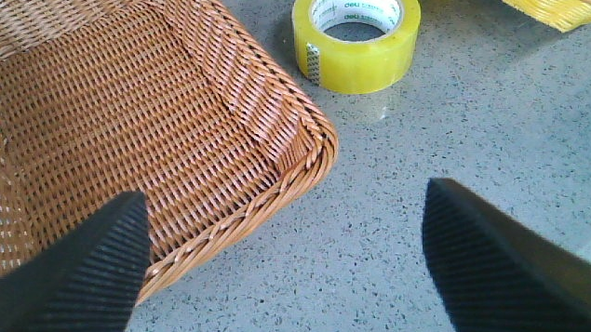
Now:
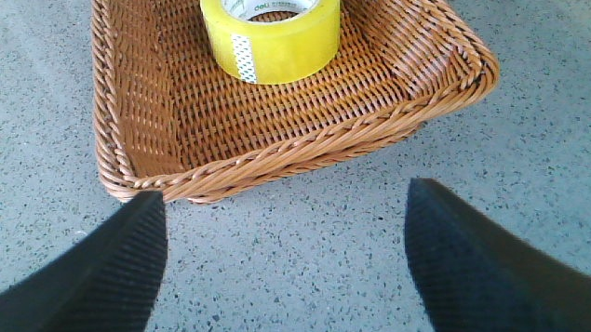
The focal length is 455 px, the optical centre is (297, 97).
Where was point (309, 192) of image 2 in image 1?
[190, 290]
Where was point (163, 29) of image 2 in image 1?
[8, 135]
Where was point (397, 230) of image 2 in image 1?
[278, 309]
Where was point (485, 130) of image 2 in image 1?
[346, 180]
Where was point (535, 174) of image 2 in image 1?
[392, 217]
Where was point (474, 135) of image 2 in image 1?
[337, 188]
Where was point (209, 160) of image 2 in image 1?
hidden
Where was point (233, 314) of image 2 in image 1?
out of view
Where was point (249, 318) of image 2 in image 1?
out of view
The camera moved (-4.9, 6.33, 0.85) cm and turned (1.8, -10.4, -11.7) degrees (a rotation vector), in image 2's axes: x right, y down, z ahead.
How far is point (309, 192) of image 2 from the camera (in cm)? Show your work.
Match in image 1: (190, 290)
Lens distortion: small
Corrected for the turn = (190, 290) rotated by (-1.8, 10.4, 11.7) degrees = (236, 283)
Shift in y = 283 - 192 = 91 px
Pixels from centre = 283 - 97 = 186 px
Depth = (focal length * move down - pixels from centre * move ahead) / shift = (455 * 6.33 - 186 * 0.85) / 91 = (2880.15 - 158.1) / 91 = 2722.05 / 91 = 29.9 cm
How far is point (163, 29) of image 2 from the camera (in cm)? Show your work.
Match in image 1: (8, 135)
Lens distortion: small
Corrected for the turn = (8, 135) rotated by (-1.8, 10.4, 11.7) degrees = (109, 99)
Shift in y = 99 - 29 = 70 px
Pixels from centre = 99 - 97 = 2 px
Depth = (focal length * move down - pixels from centre * move ahead) / shift = (455 * 6.33 - 2 * 0.85) / 70 = (2880.15 - 1.7) / 70 = 2878.45 / 70 = 41.1 cm
